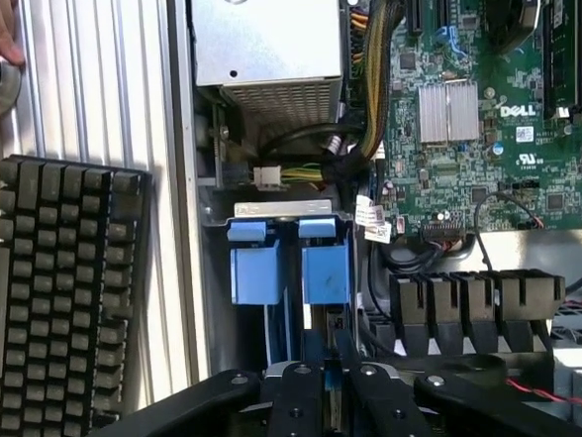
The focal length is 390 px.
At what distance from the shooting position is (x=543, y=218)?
0.300 metres

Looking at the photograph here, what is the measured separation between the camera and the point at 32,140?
354mm

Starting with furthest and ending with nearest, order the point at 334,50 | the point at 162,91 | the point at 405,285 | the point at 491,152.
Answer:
the point at 162,91 > the point at 491,152 > the point at 405,285 > the point at 334,50

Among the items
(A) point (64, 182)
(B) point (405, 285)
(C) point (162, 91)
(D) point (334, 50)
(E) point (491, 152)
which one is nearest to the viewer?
(D) point (334, 50)

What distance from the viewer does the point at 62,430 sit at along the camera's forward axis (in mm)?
334

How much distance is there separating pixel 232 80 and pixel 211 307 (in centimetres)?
10.1

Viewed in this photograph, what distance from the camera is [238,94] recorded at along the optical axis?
183mm

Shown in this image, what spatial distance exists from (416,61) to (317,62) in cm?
17.2

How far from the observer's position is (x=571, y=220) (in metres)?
0.298

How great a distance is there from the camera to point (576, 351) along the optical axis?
22.7 cm

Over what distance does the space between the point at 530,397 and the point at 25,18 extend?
0.491 m

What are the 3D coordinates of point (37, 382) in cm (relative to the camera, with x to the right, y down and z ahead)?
(-21.9, 14.2, 33.5)

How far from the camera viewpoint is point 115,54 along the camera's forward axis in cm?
34.6

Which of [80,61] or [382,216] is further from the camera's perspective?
[80,61]

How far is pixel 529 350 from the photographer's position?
22.8 cm

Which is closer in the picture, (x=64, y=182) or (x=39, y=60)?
(x=64, y=182)

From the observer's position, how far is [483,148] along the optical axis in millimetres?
301

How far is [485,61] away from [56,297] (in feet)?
1.291

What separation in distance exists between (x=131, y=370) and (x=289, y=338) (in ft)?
0.655

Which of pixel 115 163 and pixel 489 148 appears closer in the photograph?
pixel 489 148

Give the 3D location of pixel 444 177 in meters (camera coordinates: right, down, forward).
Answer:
(0.121, -0.032, 0.304)

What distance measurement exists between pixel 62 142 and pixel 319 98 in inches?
10.64

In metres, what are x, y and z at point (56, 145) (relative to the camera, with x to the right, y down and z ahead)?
(-0.211, -0.066, 0.353)
